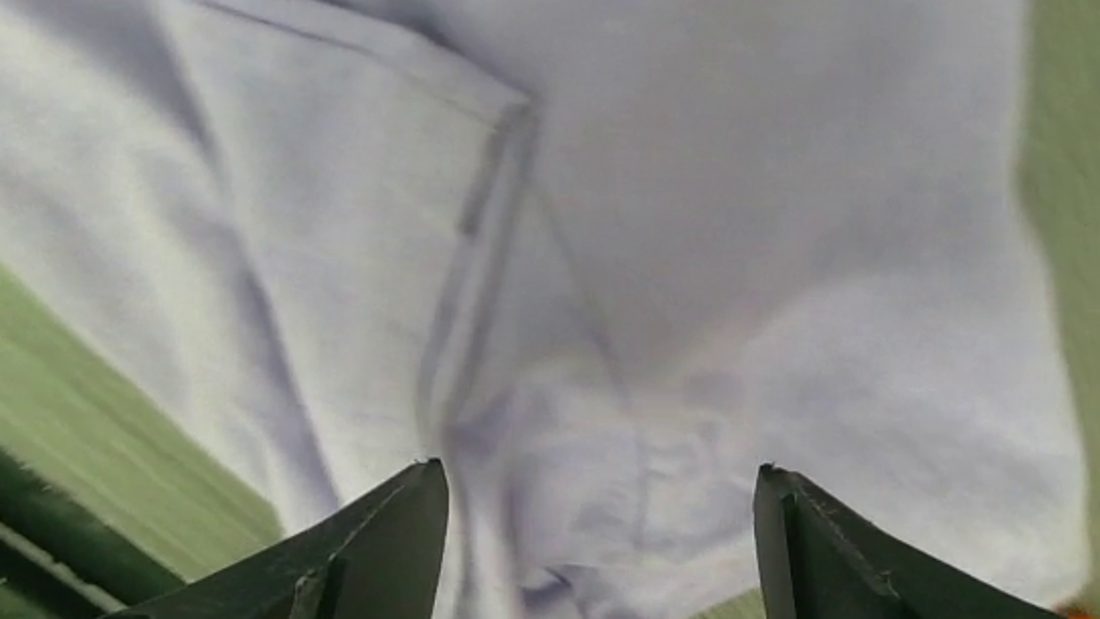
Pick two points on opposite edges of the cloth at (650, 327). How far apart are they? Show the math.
Physical span ≈ 23.8 cm
Edges: (73, 327), (1052, 327)
Apparent span = 1052 − 73 = 979 px
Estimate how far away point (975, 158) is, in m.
0.179
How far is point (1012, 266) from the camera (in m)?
0.196
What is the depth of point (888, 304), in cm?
20.0
